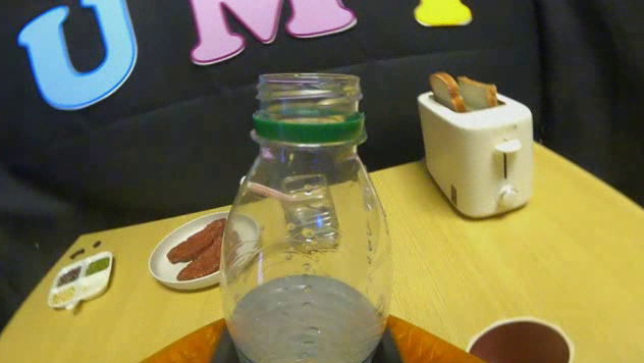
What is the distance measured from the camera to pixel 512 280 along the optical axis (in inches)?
13.08

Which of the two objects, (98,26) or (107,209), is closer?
(98,26)

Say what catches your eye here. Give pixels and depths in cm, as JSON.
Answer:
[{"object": "pale wooden bench", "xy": [587, 263], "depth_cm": 30.5}, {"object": "small white tray", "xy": [83, 280], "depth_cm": 49.1}, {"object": "white plate", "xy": [163, 268], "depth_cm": 51.7}, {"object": "white toaster", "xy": [477, 153], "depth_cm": 40.4}, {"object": "cup", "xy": [522, 345], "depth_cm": 19.3}, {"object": "bottle", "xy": [307, 263], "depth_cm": 9.4}]

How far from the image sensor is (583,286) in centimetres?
27.7

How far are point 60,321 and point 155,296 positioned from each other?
213 mm

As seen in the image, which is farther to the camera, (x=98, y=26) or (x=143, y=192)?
(x=143, y=192)

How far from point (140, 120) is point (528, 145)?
0.734m

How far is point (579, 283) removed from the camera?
11.14 inches

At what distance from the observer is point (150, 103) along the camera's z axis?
24.84 inches

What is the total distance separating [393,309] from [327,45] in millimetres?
582

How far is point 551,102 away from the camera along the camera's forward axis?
2.672 feet

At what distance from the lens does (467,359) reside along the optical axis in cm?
9.6

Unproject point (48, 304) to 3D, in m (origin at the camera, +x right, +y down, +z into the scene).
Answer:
(-0.536, 0.278, 0.445)

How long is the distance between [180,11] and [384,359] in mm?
733

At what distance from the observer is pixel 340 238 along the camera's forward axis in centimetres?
9.5

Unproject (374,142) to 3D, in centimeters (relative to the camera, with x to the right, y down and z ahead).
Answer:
(12.0, -10.3, 75.3)

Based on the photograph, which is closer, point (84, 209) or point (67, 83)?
point (67, 83)

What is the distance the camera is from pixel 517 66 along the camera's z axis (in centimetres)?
74.8
